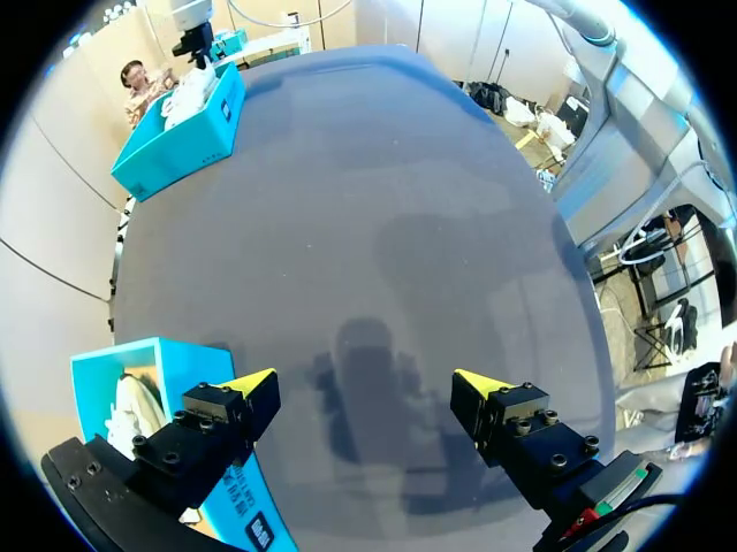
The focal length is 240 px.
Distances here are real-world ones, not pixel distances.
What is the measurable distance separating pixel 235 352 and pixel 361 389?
181 mm

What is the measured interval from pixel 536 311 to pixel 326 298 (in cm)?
32.0

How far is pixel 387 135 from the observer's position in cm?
43.0

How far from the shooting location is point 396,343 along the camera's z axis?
0.30 meters

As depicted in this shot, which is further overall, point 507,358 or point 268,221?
point 268,221

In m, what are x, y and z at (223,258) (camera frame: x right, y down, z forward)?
(-0.229, -0.038, 0.343)

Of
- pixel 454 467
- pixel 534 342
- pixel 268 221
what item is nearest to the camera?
pixel 454 467

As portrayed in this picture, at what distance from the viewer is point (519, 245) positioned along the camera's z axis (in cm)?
34.9

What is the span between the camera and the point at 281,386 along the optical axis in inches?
11.17

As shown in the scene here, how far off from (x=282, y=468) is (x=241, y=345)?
185mm

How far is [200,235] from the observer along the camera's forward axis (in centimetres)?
35.8

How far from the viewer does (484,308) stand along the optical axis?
316 millimetres

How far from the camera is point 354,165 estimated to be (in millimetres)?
399

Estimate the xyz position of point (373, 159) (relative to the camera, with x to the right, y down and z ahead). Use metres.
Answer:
(0.013, -0.223, 0.404)

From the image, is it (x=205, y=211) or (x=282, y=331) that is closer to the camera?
(x=282, y=331)

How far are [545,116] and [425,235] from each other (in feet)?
7.82

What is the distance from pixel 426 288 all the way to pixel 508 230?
18.8 cm

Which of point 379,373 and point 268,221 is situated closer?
point 379,373

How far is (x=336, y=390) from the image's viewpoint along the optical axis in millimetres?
284

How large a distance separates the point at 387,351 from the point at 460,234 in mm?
208

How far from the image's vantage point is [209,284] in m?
0.33

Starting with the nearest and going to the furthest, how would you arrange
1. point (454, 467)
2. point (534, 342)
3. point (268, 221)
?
point (454, 467)
point (534, 342)
point (268, 221)

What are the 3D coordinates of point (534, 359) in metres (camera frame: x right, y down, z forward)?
(0.254, 0.117, 0.290)
